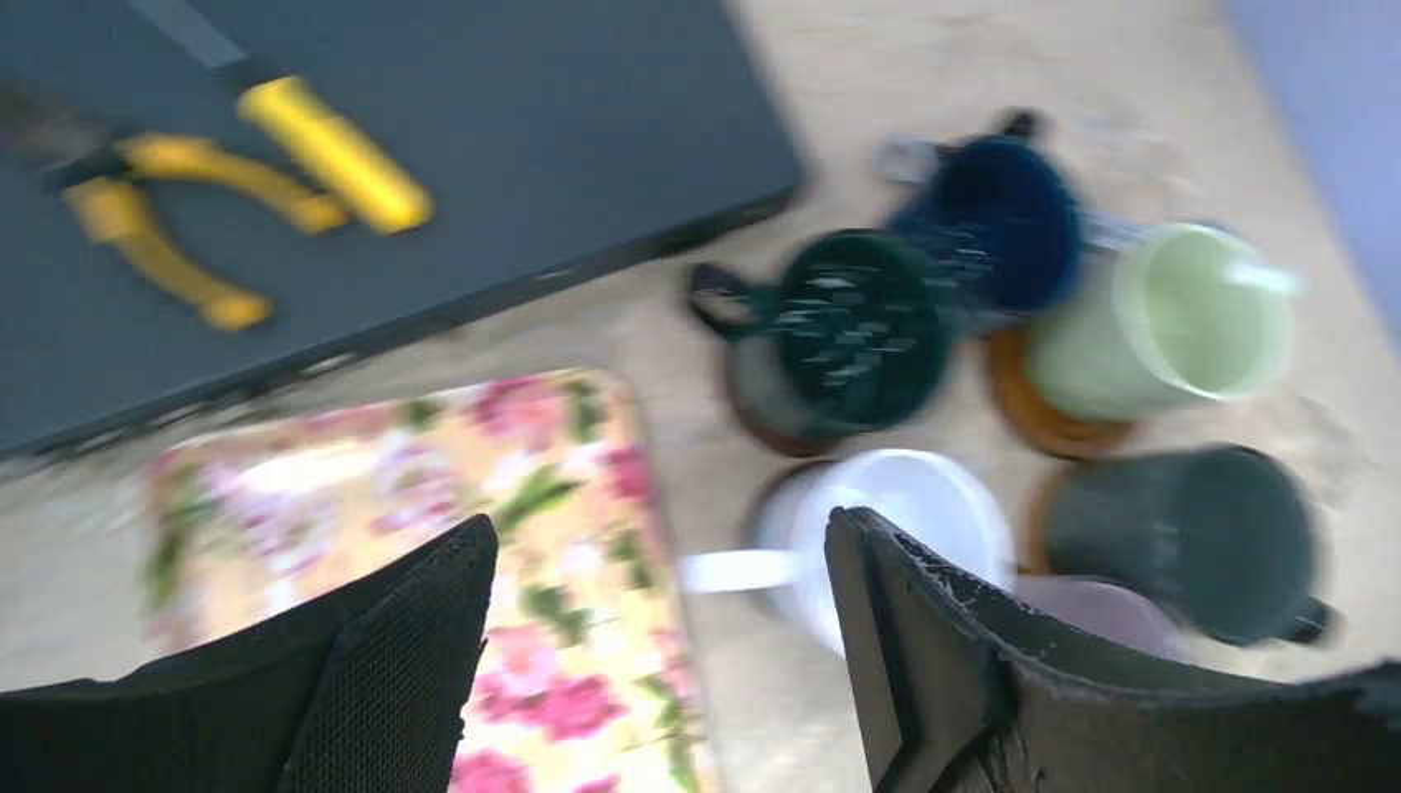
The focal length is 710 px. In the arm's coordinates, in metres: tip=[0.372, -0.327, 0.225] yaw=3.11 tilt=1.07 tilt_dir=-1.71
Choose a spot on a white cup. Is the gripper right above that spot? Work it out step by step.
White cup: pixel (912, 486)
Going straight down, the gripper lands at: (608, 548)
Error right in the picture ~ 0.123 m
Error up in the picture ~ 0.025 m
Picture right, in the arm's axes = (cos(yaw), sin(yaw)) = (cos(3.11), sin(3.11)) = (-1.000, 0.032)
Picture up, in the arm's axes = (-sin(yaw), cos(yaw)) = (-0.032, -1.000)
Move = error right * picture right + error up * picture up = 0.123 * (-1.000, 0.032) + 0.025 * (-0.032, -1.000) = (-0.124, -0.021) m
New position = tip + move = (0.372, -0.327) + (-0.124, -0.021) = (0.248, -0.348) m
Distance to move = sqrt((-0.124)**2 + (-0.021)**2) = 0.126 m
Lined up (within 0.02 m)? 0.126 >= 0.02, so no
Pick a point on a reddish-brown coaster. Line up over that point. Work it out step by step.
Reddish-brown coaster: pixel (1073, 438)
Going straight down, the gripper lands at: (608, 548)
Error right in the picture ~ 0.259 m
Error up in the picture ~ 0.063 m
Picture right, in the arm's axes = (cos(yaw), sin(yaw)) = (cos(3.11), sin(3.11)) = (-1.000, 0.032)
Picture up, in the arm's axes = (-sin(yaw), cos(yaw)) = (-0.032, -1.000)
Move = error right * picture right + error up * picture up = 0.259 * (-1.000, 0.032) + 0.063 * (-0.032, -1.000) = (-0.261, -0.055) m
New position = tip + move = (0.372, -0.327) + (-0.261, -0.055) = (0.111, -0.382) m
Distance to move = sqrt((-0.261)**2 + (-0.055)**2) = 0.267 m
Lined up before the move (within 0.02 m)? 0.267 >= 0.02, so no
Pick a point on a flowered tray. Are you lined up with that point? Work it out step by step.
Flowered tray: pixel (299, 499)
Going straight down, the gripper lands at: (608, 548)
Error right in the picture ~ -0.142 m
Error up in the picture ~ 0.020 m
Picture right, in the arm's axes = (cos(yaw), sin(yaw)) = (cos(3.11), sin(3.11)) = (-1.000, 0.032)
Picture up, in the arm's axes = (-sin(yaw), cos(yaw)) = (-0.032, -1.000)
Move = error right * picture right + error up * picture up = -0.142 * (-1.000, 0.032) + 0.020 * (-0.032, -1.000) = (0.141, -0.025) m
New position = tip + move = (0.372, -0.327) + (0.141, -0.025) = (0.513, -0.352) m
Distance to move = sqrt(0.141**2 + (-0.025)**2) = 0.143 m
Lined up (within 0.02 m)? 0.143 >= 0.02, so no
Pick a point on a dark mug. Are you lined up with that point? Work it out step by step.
Dark mug: pixel (1183, 524)
Going straight down, the gripper lands at: (608, 548)
Error right in the picture ~ 0.255 m
Error up in the picture ~ 0.011 m
Picture right, in the arm's axes = (cos(yaw), sin(yaw)) = (cos(3.11), sin(3.11)) = (-1.000, 0.032)
Picture up, in the arm's axes = (-sin(yaw), cos(yaw)) = (-0.032, -1.000)
Move = error right * picture right + error up * picture up = 0.255 * (-1.000, 0.032) + 0.011 * (-0.032, -1.000) = (-0.255, -0.003) m
New position = tip + move = (0.372, -0.327) + (-0.255, -0.003) = (0.117, -0.330) m
Distance to move = sqrt((-0.255)**2 + (-0.003)**2) = 0.255 m
Lined up (within 0.02 m)? 0.255 >= 0.02, so no
